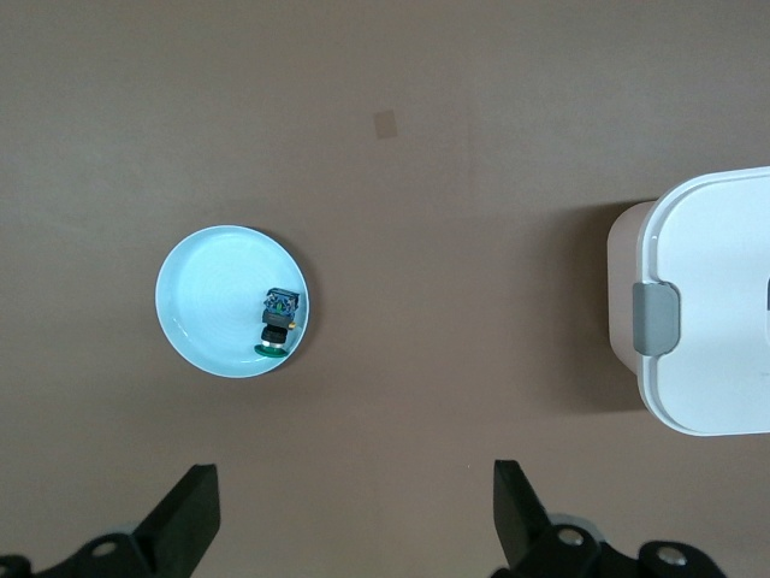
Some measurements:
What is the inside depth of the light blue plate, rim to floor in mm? 14 mm.
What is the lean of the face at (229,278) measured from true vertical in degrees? 89 degrees.
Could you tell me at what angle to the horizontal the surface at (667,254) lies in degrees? 3 degrees.
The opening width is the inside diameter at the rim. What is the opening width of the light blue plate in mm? 174 mm.
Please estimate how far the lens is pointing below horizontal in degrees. 81 degrees.
